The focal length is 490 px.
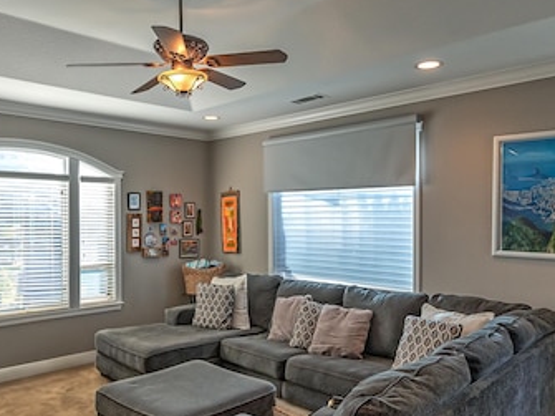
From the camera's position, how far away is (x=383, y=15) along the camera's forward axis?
292 cm

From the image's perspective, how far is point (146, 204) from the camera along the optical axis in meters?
5.64

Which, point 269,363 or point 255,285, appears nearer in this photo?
point 269,363

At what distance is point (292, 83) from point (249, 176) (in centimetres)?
193

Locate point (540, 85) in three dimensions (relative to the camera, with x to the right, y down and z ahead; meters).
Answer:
(1.91, -0.89, 3.63)

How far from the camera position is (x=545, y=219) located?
3.56 meters

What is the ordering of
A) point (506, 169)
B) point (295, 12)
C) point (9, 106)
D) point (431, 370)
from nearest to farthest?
point (431, 370) → point (295, 12) → point (506, 169) → point (9, 106)

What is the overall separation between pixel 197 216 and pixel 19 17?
3516 mm

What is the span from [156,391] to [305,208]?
113 inches

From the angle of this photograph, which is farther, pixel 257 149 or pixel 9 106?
pixel 257 149

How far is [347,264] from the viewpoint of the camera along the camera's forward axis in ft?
16.4

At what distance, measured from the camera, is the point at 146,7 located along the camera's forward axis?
283 cm

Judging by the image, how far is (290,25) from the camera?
313 cm

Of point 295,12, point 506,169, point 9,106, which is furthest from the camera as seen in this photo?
point 9,106

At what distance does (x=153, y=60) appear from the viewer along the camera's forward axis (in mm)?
3706

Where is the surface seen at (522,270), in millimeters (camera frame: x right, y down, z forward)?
(1836, 476, 3690)

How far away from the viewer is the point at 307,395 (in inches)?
142

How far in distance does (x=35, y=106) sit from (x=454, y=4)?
3885mm

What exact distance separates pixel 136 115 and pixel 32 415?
301 cm

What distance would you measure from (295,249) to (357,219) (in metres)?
0.91

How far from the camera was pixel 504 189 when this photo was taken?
3.77m

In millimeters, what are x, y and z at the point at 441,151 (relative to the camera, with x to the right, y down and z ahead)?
(1380, -471, 4166)
